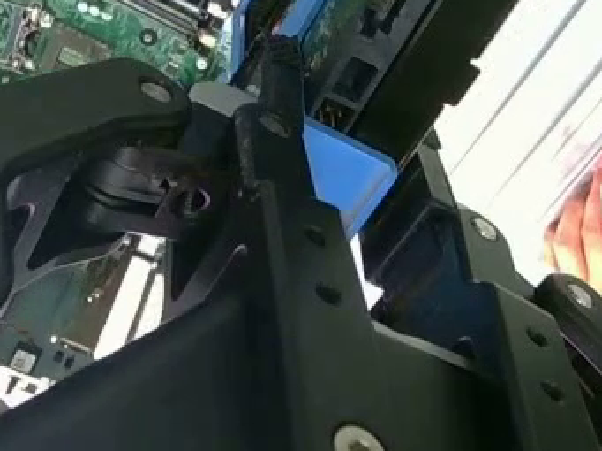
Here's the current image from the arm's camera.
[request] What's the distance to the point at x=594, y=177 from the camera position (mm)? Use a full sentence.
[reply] The camera sees the point at x=594, y=177 at a depth of 497 mm.
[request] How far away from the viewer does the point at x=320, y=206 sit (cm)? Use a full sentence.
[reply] Relative to the camera, the point at x=320, y=206 sits at a depth of 9.7 cm.
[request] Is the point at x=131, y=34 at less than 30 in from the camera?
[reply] Yes.
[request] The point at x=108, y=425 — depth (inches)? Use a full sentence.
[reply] Looking through the camera, the point at x=108, y=425 is about 2.5 in away.
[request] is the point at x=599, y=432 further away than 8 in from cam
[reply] No.
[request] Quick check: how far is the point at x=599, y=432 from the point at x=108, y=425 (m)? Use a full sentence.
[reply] distance from the point at x=599, y=432 to the point at x=108, y=425 is roughly 0.075 m
